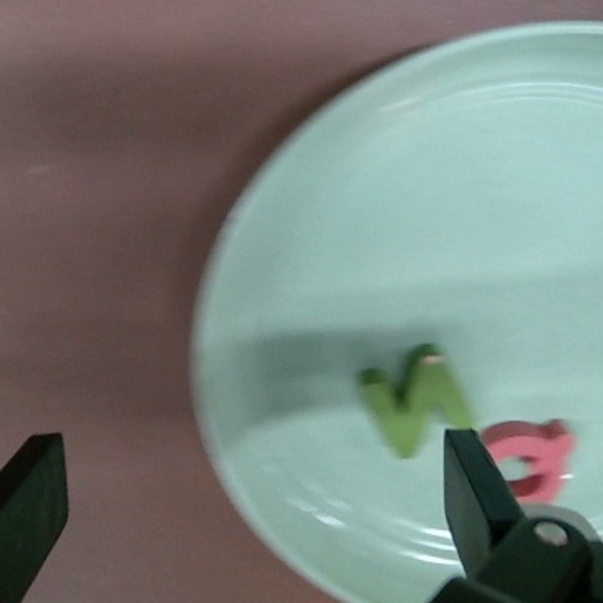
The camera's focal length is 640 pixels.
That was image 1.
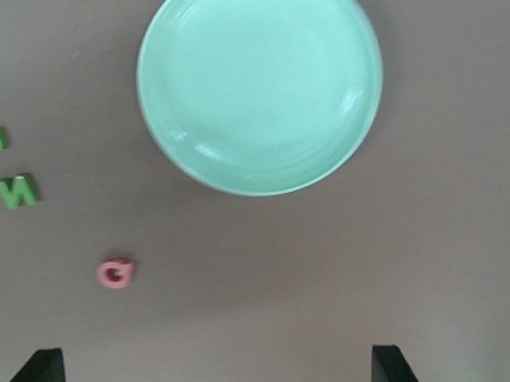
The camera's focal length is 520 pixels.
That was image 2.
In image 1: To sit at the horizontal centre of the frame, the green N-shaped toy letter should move left.
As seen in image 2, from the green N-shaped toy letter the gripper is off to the right.
